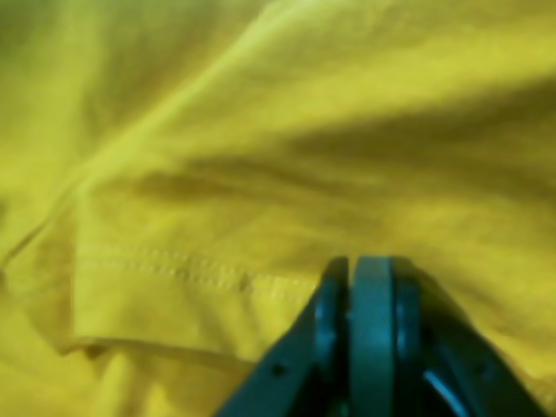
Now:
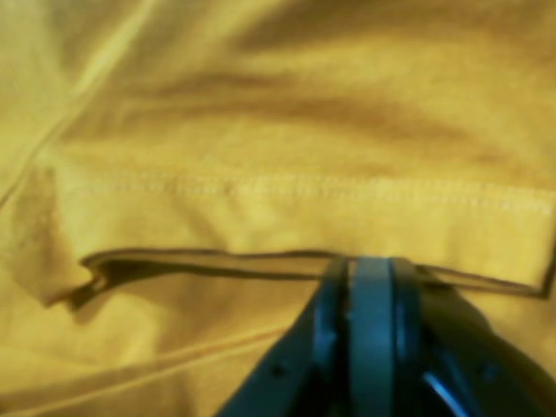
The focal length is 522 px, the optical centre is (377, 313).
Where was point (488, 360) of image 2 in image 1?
on the gripper
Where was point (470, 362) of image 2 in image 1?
on the gripper
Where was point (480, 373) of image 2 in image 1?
on the gripper
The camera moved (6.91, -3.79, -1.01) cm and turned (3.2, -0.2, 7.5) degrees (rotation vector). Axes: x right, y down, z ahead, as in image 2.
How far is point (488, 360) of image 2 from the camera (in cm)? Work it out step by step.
Same point in image 1: it moves with the camera, so can't triangulate
Estimated depth ~ 8.4 cm
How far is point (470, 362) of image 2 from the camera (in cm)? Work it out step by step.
Same point in image 1: it moves with the camera, so can't triangulate
Estimated depth ~ 8.3 cm
